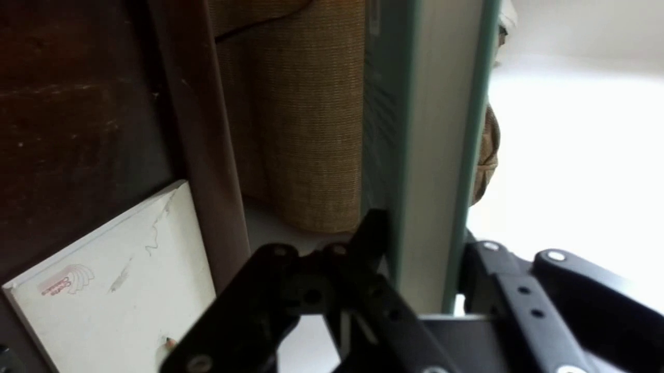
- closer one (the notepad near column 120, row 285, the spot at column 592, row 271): spot at column 592, row 271
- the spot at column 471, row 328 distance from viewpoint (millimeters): 92
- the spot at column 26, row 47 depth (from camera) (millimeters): 181
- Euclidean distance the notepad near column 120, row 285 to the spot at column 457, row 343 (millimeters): 230
